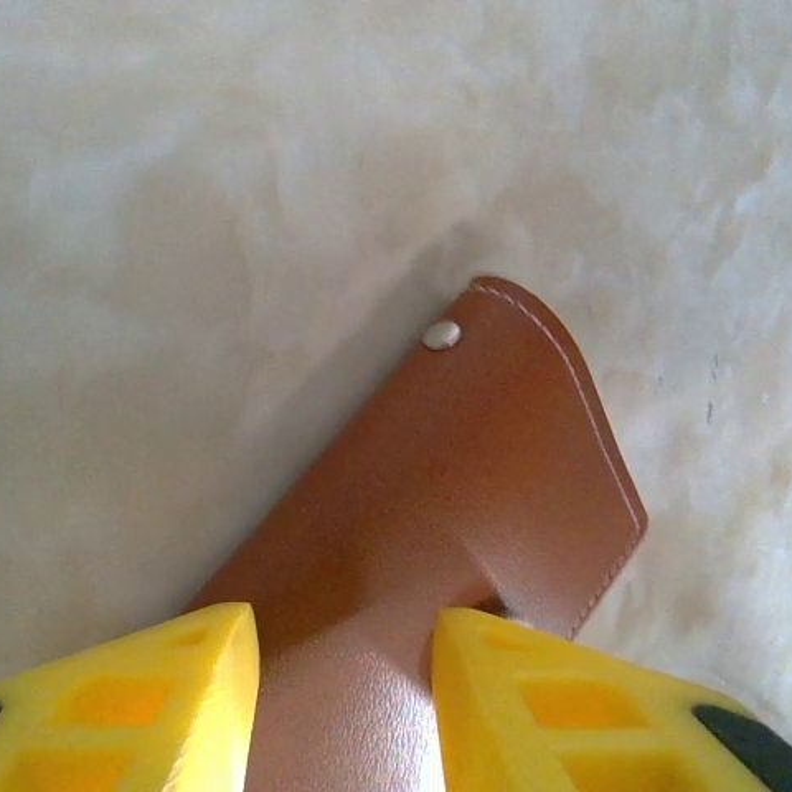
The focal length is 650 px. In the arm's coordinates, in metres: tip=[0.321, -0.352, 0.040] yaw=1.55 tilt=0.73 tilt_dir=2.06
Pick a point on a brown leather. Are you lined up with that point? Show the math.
Brown leather: pixel (474, 485)
Spot straight below the gripper: (302, 612)
Offset right in the picture ≈ 0.033 m
Offset up in the picture ≈ 0.017 m
Picture right, in the arm's axes = (cos(yaw), sin(yaw)) = (cos(1.55), sin(1.55)) = (0.021, 1.000)
Picture up, in the arm's axes = (-sin(yaw), cos(yaw)) = (-1.000, 0.021)
Move = offset right × picture right + offset up × picture up = 0.033 × (0.021, 1.000) + 0.017 × (-1.000, 0.021) = (-0.016, 0.033) m
New position = tip + move = (0.321, -0.352) + (-0.016, 0.033) = (0.305, -0.319) m
Distance to move = √((-0.016)² + 0.033²) = 0.037 m
Lined up (within 0.02 m)? 0.037 ≥ 0.02, so no
